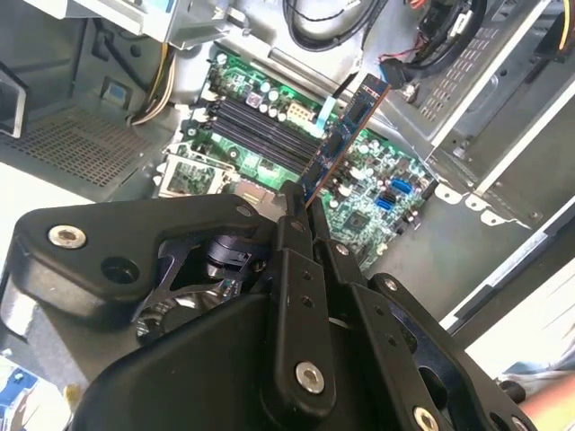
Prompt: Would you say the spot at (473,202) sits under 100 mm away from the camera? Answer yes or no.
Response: no

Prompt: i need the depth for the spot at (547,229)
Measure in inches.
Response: Approximately 8.1 in.

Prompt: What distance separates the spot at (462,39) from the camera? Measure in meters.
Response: Roughly 0.215 m from the viewpoint.

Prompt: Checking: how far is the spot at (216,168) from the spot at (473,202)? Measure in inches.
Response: Estimated: 8.8 in.

